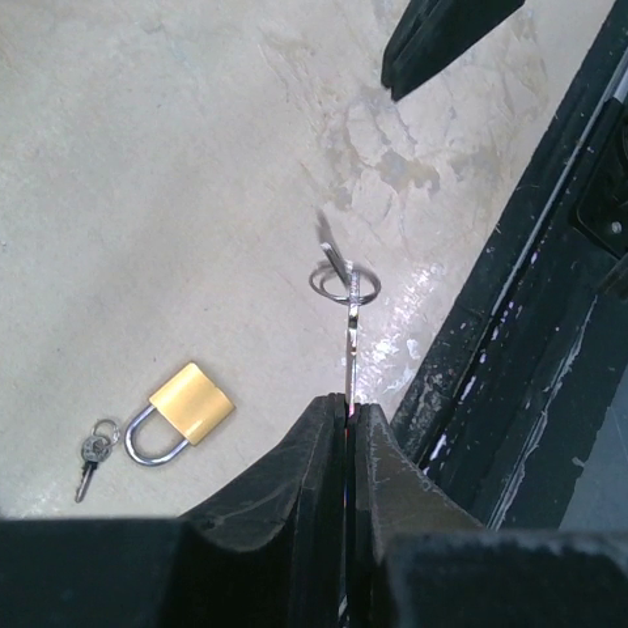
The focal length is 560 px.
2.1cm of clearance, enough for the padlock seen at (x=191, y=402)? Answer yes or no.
no

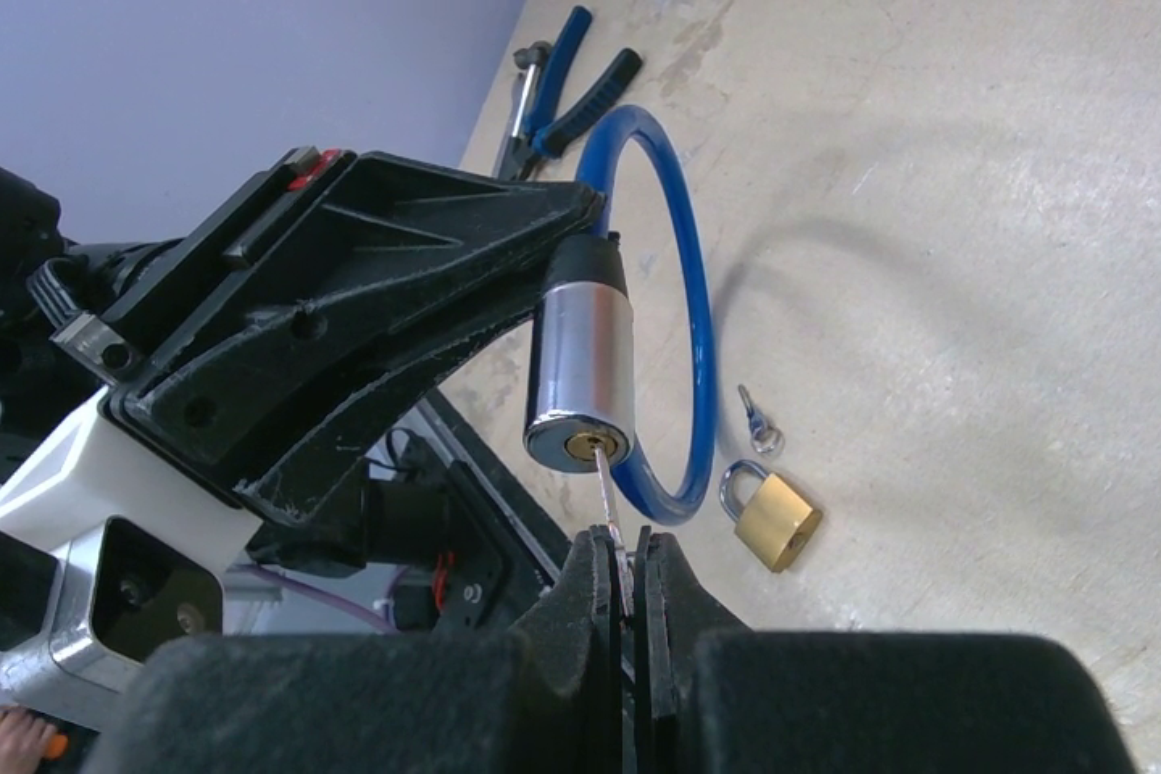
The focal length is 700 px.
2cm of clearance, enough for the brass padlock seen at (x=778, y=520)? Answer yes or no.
no

